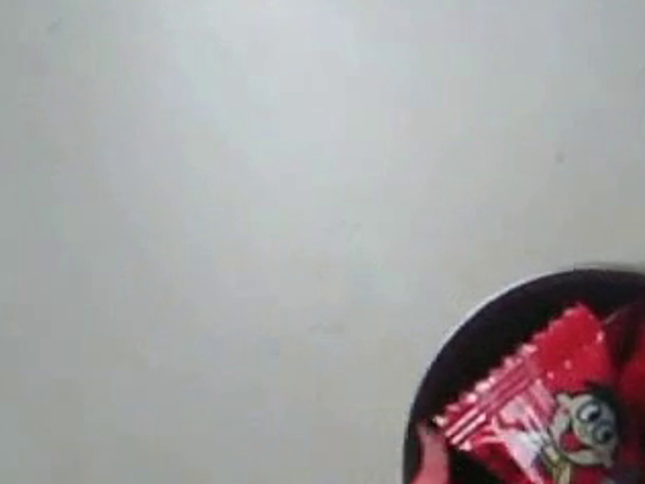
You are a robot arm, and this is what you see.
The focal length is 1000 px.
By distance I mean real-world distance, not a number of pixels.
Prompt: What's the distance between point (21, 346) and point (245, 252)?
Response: 8.1cm

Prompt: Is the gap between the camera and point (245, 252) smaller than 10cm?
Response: No

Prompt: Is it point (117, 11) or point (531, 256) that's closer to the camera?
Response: Point (531, 256)

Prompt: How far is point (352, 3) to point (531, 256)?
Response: 8.8cm

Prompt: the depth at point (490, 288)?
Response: 24.8cm

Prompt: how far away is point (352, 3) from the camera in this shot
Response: 27.8cm

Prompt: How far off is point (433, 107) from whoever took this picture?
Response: 26.2cm

